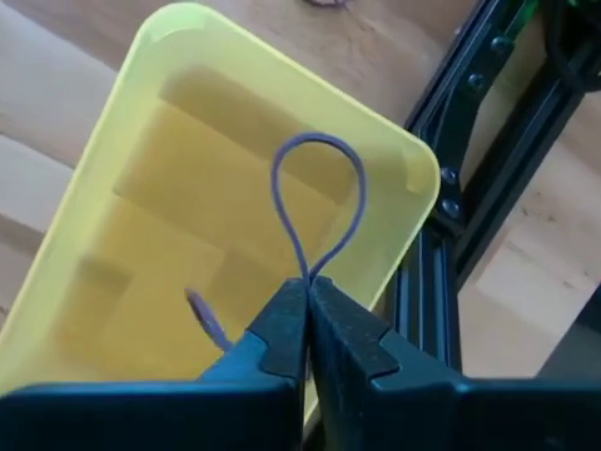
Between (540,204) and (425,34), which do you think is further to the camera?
(540,204)

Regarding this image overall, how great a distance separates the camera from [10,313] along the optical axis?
18.4cm

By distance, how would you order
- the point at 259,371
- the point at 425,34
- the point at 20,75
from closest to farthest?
1. the point at 259,371
2. the point at 20,75
3. the point at 425,34

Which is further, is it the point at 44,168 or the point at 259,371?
the point at 44,168

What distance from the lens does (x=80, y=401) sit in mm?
33

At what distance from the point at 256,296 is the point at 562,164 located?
20.6 centimetres

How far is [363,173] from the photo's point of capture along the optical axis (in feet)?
0.713

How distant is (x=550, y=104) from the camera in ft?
0.745

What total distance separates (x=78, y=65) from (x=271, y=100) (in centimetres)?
9.2

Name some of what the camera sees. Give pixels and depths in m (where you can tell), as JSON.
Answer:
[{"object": "yellow basket", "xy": [177, 199], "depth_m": 0.206}, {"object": "dark rubber band", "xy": [317, 199]}]

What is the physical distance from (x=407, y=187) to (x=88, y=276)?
164 millimetres

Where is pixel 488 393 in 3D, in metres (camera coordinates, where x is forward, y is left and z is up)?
(0.036, -0.016, -0.014)

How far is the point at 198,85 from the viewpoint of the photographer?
19.6 centimetres

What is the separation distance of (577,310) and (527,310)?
0.041m

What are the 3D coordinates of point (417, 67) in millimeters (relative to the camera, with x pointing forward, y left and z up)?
(223, -63, 86)

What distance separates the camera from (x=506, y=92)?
9.47 inches

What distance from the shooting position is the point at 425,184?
17.2cm

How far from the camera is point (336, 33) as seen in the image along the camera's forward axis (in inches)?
8.21
